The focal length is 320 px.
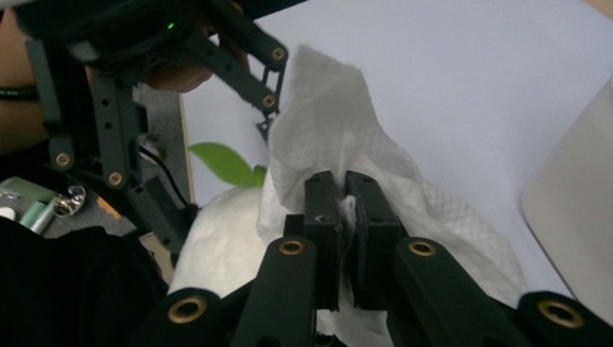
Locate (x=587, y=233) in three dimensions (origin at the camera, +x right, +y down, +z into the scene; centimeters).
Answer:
(17.6, 3.8, 19.6)

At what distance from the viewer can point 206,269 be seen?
0.108m

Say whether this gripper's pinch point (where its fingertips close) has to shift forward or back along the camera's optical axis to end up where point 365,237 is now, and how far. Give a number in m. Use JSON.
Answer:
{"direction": "back", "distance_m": 0.038}

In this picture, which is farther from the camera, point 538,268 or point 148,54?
point 538,268

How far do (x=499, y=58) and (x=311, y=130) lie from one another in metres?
0.359

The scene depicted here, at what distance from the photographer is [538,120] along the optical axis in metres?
0.309

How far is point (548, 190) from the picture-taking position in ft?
0.721

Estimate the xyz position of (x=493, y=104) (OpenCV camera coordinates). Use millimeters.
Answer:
(197, -72, 328)

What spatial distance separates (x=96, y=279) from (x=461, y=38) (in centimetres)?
52.0

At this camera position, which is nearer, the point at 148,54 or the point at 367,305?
the point at 367,305

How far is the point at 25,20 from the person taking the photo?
0.116 meters

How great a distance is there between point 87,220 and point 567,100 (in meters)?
1.450

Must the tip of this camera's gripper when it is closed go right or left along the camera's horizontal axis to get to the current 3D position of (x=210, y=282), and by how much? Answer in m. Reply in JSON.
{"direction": "left", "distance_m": 0.040}

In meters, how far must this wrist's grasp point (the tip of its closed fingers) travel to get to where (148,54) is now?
0.106

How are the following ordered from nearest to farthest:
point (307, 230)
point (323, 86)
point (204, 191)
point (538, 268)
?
point (307, 230) < point (323, 86) < point (538, 268) < point (204, 191)

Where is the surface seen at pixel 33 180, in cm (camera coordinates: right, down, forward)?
(-97.6, 2.3, 111.8)

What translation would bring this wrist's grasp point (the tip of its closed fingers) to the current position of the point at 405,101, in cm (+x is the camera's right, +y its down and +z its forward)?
(10.3, -8.7, 24.1)

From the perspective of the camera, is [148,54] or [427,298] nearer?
[427,298]

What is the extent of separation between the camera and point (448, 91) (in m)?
0.348

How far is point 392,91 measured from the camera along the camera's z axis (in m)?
0.365

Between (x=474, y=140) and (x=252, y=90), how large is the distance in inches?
10.00

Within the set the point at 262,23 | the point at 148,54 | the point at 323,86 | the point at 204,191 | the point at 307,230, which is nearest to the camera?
the point at 307,230

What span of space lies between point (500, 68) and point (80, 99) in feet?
1.282

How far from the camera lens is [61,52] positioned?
131 millimetres

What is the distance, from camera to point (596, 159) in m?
0.170

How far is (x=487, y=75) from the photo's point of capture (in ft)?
1.140
